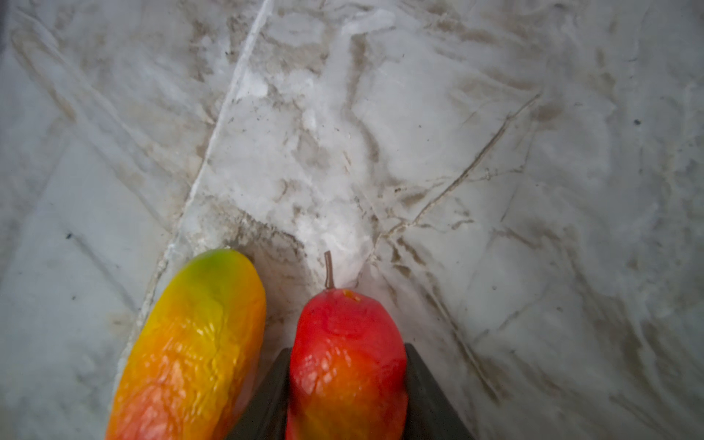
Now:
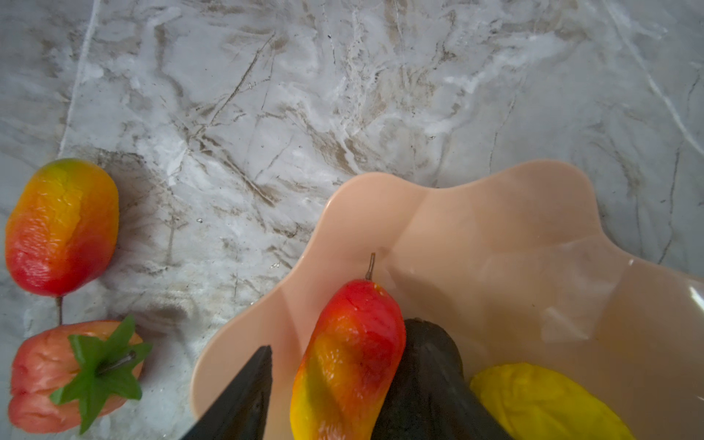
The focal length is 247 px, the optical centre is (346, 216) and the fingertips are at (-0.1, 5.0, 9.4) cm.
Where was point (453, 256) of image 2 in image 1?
out of view
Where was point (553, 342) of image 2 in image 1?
out of view
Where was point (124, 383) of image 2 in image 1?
out of view
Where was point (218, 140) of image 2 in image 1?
[423, 254]
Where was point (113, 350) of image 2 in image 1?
out of view
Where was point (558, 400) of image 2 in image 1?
out of view
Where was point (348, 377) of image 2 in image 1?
out of view
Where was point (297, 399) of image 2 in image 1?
out of view
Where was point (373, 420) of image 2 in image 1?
out of view
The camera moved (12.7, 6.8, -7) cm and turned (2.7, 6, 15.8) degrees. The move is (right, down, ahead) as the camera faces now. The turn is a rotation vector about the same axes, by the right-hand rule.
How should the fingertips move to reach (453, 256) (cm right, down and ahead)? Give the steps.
Same point in image 1: out of view, so can't triangulate
Depth ≈ 14.6 cm
Right of the camera ≈ 6.3 cm
Down from the camera ≈ 2.2 cm
From the fingertips = (right, down, depth) - fingertips = (6.3, 2.2, 14.6) - (-0.1, 5.0, 9.4) = (6.4, -2.8, 5.2) cm
Between the fingers? no
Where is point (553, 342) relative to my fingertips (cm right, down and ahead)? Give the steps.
Same point in image 1: out of view, so can't triangulate
Depth ≈ 14.6 cm
Right of the camera ≈ 12.3 cm
Down from the camera ≈ 7.0 cm
From the fingertips = (right, down, depth) - fingertips = (12.3, 7.0, 14.6) - (-0.1, 5.0, 9.4) = (12.4, 2.0, 5.2) cm
Between the fingers? no
